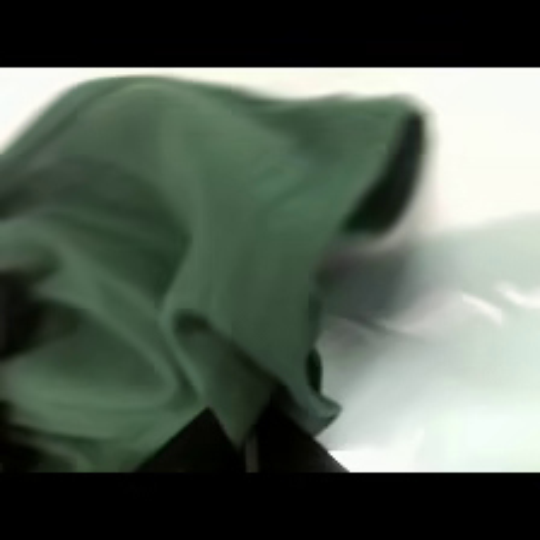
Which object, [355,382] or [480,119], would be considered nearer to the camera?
[480,119]

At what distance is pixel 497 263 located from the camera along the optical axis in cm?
13.8

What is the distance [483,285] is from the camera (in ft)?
0.467

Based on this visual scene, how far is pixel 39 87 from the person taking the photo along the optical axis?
19.8cm

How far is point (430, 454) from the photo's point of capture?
17.5cm

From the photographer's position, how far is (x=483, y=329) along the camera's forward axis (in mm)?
147

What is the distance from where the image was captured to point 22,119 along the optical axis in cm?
21.0

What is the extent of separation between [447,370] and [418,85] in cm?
7.8

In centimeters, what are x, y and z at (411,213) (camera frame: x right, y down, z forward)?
(4.6, -2.3, 14.5)

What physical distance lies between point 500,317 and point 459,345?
1.5 centimetres

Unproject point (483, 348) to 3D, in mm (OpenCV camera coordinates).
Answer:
(67, 13, 150)

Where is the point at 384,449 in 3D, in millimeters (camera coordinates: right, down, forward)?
(50, 50, 185)

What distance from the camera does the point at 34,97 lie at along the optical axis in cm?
20.2

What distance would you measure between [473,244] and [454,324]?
24mm

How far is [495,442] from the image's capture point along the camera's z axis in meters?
0.161

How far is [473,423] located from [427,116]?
8.8 centimetres

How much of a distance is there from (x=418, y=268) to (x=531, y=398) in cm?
4.6

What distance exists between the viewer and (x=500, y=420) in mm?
157
